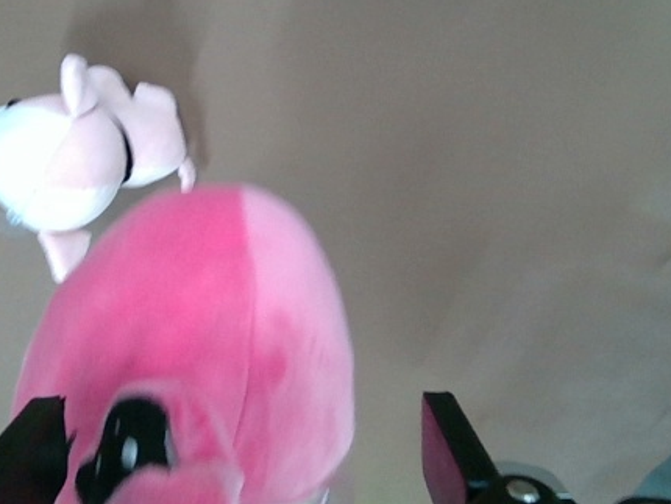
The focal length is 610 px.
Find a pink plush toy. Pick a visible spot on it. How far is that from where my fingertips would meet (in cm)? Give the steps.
Where the fingertips would meet: at (243, 403), depth ≈ 16.4 cm
Pink plush toy: at (194, 345), depth ≈ 18.9 cm
Ahead = object depth − fingertip depth = 18.9 − 16.4 = 2.5 cm
Right of the fingertips ≈ -1.7 cm
Down from the fingertips ≈ -0.9 cm
Distance = √(ahead² + right² + down²) = √(2.5² + (-1.7)² + (-0.9)²) = 3.2 cm
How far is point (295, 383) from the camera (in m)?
0.20
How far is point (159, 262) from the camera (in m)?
0.21
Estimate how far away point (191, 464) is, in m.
0.16
